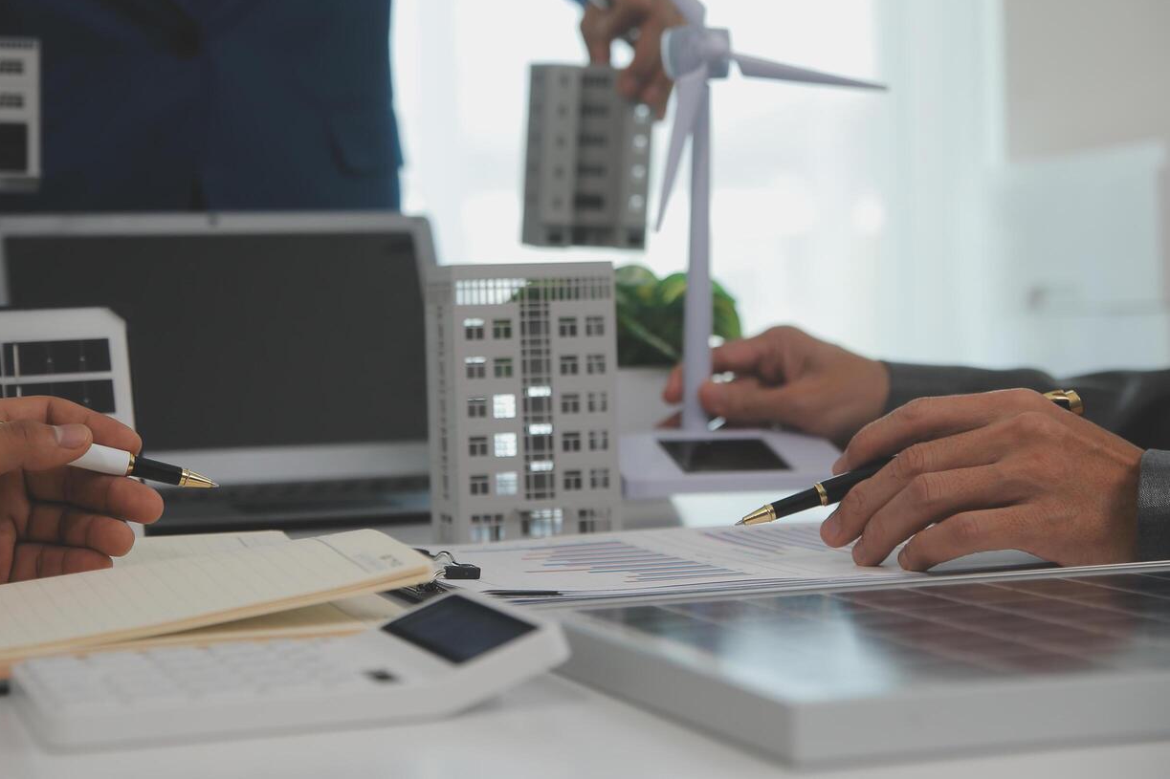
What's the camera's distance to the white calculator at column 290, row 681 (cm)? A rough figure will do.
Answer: The camera is 62 cm from the white calculator at column 290, row 681.
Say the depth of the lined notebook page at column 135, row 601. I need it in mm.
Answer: Close to 700 mm.
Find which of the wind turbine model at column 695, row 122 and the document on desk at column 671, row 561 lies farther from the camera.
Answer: It would be the wind turbine model.
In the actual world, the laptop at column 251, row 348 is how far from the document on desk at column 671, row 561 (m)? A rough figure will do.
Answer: I'd say 0.40 m.
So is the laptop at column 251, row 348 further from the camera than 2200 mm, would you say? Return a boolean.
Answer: false
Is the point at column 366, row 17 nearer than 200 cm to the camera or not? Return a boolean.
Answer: true
